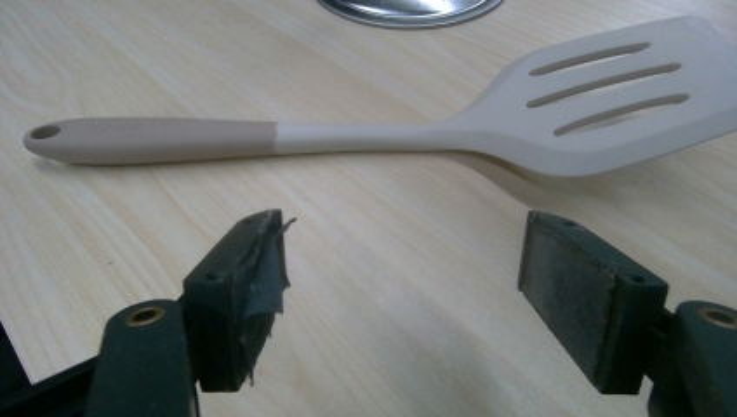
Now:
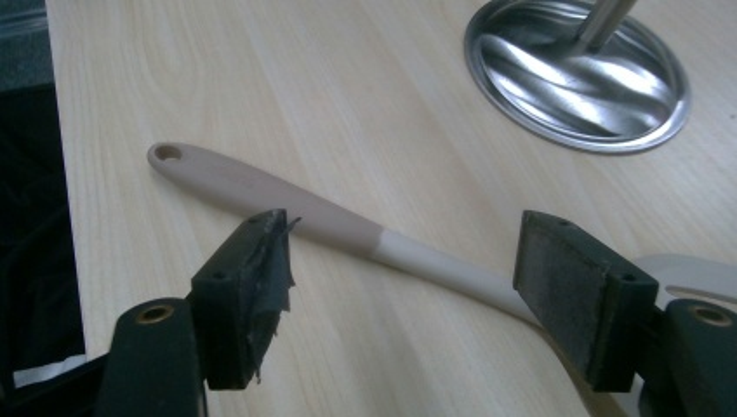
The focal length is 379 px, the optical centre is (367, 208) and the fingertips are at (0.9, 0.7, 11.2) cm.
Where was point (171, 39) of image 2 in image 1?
[26, 61]
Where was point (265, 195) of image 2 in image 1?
[154, 135]
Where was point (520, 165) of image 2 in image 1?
[389, 52]
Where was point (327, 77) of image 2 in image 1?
[193, 45]
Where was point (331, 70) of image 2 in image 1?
[195, 39]
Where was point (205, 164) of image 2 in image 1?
[85, 127]
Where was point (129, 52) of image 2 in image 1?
out of view
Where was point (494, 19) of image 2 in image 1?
out of view
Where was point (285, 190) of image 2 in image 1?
[171, 125]
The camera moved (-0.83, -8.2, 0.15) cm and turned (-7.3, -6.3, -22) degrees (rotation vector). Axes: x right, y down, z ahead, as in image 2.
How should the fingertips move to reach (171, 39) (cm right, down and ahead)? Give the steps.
In image 1: (26, 61)
Lens distortion: small
With the camera's turn undone = (26, 61) rotated by (7.3, 6.3, 22) degrees = (157, -94)
Parallax in y = -94 - 39 = -133 px
Pixels from centre = -94 - 208 = -302 px
Depth = (focal length · move down - pixels from centre · move ahead) / parallax = (379 · (-8.2) - (-302) · 0.15) / (-133) = (-3107.8 - (-45.3)) / (-133) = -3062.5 / (-133) = 23.0 cm
Right of the camera ≈ -12.0 cm
Down from the camera ≈ -10.4 cm
From the fingertips = (right, down, depth) - fingertips = (-12.0, -10.4, 23.0) - (0.9, 0.7, 11.2) = (-12.9, -11.1, 11.8) cm
Between the fingers? no
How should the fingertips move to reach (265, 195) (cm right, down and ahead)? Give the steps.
In image 1: (154, 135)
Lens distortion: small
With the camera's turn undone = (154, 135) rotated by (7.3, 6.3, 22) degrees = (248, 22)
Parallax in y = 22 - 195 = -173 px
Pixels from centre = 22 - 208 = -186 px
Depth = (focal length · move down - pixels from centre · move ahead) / parallax = (379 · (-8.2) - (-186) · 0.15) / (-173) = (-3107.8 - (-27.9)) / (-173) = -3079.9 / (-173) = 17.8 cm
Right of the camera = (x - centre x) · depth / focal length = (265 - 367) · 17.8 / 379 = -4.8 cm
Down from the camera = (y - centre y) · depth / focal length = (195 - 208) · 17.8 / 379 = -0.6 cm
From the fingertips = (right, down, depth) - fingertips = (-4.8, -0.6, 17.8) - (0.9, 0.7, 11.2) = (-5.7, -1.3, 6.6) cm
Between the fingers? no
